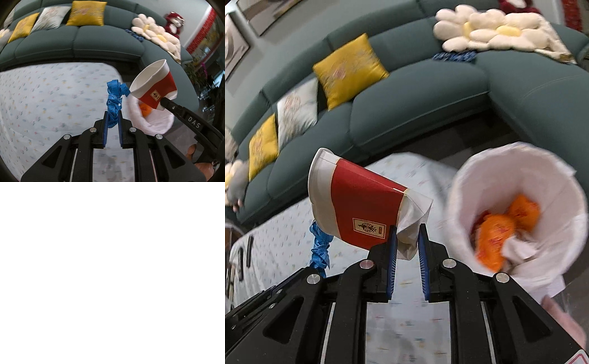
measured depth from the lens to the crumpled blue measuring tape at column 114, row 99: 12.5 cm
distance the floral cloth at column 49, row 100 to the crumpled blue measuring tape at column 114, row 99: 26.1 cm
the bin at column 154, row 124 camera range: 40.4 cm
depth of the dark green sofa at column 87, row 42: 62.1 cm
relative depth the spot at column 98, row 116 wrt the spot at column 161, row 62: 14.5 cm
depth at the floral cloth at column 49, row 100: 24.7 cm
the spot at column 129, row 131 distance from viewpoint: 7.2 cm
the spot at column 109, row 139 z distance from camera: 24.5 cm
